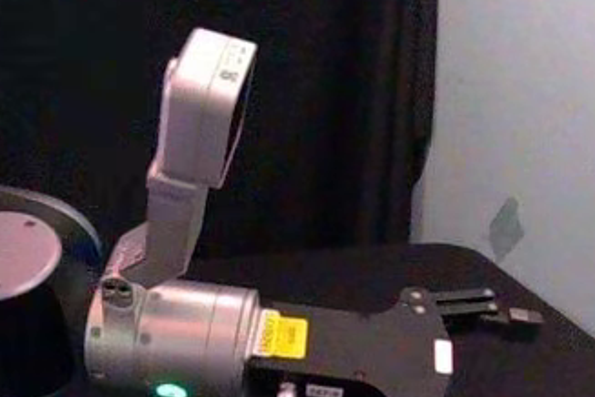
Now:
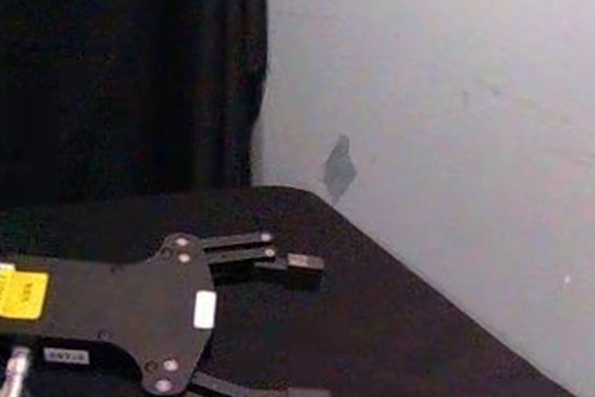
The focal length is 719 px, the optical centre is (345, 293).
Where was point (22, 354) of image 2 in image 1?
[289, 388]
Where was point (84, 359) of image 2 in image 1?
[338, 396]
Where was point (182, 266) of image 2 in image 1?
[419, 317]
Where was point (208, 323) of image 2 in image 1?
[447, 368]
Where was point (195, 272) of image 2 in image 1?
[431, 322]
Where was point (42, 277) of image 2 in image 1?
[303, 322]
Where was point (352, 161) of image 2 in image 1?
[519, 221]
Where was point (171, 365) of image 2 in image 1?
out of view
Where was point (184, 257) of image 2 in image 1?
[420, 309]
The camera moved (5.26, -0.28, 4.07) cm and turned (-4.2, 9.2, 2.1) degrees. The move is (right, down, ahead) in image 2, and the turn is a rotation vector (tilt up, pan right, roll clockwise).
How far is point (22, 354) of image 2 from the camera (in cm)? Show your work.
Match in image 1: (289, 388)
Lens distortion: small
With the camera's turn undone = (289, 388) rotated by (4.2, -9.2, -2.1) degrees = (174, 341)
Disparity in x = 174 − 22 = 152 px
Pixels from centre = 174 − 345 = -171 px
Depth = (focal length × move right − pixels from centre × move ahead) / disparity = (719 × 5.26 − (-171) × 4.07) / 152 = (3781.94 − (-695.97)) / 152 = 4477.91 / 152 = 29.5 cm
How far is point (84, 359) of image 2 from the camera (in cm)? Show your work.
Match in image 1: (338, 396)
Lens distortion: small
With the camera's turn undone = (338, 396) rotated by (4.2, -9.2, -2.1) degrees = (225, 346)
Disparity in x = 225 − 84 = 141 px
Pixels from centre = 225 − 345 = -120 px
Depth = (focal length × move right − pixels from centre × move ahead) / disparity = (719 × 5.26 − (-120) × 4.07) / 141 = (3781.94 − (-488.4)) / 141 = 4270.34 / 141 = 30.3 cm
